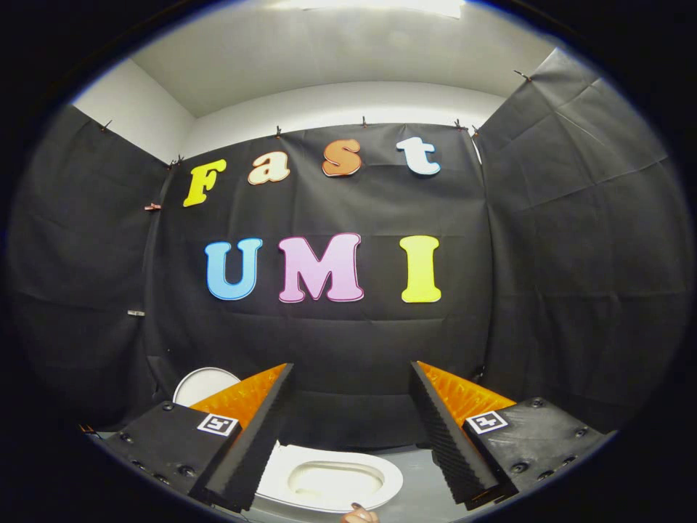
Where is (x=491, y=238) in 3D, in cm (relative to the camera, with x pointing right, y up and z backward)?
(62.7, 11.9, -88.4)

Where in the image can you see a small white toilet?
[329, 479]

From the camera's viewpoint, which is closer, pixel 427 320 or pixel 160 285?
pixel 427 320

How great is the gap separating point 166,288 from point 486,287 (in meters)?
1.68

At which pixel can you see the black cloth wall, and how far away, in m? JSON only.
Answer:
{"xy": [348, 341], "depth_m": 0.910}

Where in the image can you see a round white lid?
(203,383)

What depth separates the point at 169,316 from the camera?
103.1cm

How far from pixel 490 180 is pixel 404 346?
0.95m

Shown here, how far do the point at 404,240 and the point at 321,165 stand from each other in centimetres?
61.8

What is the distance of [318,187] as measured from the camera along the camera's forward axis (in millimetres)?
1075

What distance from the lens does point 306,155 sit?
1.13m

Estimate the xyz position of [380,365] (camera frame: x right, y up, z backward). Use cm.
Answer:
(12.8, -49.5, -87.5)

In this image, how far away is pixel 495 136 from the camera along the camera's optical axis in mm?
818

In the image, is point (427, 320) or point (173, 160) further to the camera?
point (173, 160)

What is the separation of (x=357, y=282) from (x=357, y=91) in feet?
5.20

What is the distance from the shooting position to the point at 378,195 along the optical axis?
3.365ft

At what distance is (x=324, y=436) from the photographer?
83.9 cm

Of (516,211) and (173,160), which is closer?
(516,211)

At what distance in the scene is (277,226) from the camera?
1.05m

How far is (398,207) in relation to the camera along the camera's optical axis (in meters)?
1.00

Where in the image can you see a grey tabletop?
(418, 501)
